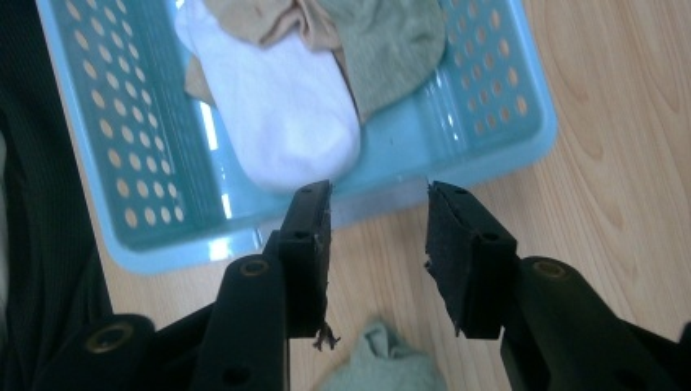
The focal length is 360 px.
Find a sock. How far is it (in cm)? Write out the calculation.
Position in the image: (277, 85)
Opposite edges: (219, 109), (331, 56)
Size in the image = √((331 - 219)² + (109 - 56)²) = 124 px
Actual size ≈ 7.7 cm
Distance from the camera = focal length · actual size / size in the image = 360 · 7.7 / 124 = 22.4 cm
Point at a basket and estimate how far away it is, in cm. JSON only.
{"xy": [181, 210], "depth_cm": 21.9}
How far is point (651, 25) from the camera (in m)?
0.253
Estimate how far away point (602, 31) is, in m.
0.251
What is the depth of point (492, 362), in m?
0.242
